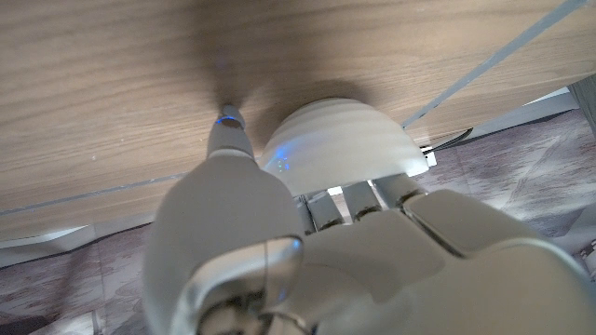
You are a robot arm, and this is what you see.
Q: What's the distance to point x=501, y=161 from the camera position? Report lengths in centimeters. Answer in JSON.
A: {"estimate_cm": 51.4}
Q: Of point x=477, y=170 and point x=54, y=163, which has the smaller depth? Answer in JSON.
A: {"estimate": "point x=54, y=163"}
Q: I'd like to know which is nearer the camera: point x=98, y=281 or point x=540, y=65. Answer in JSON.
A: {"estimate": "point x=540, y=65"}
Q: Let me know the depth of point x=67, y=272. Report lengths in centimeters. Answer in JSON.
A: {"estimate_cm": 50.0}
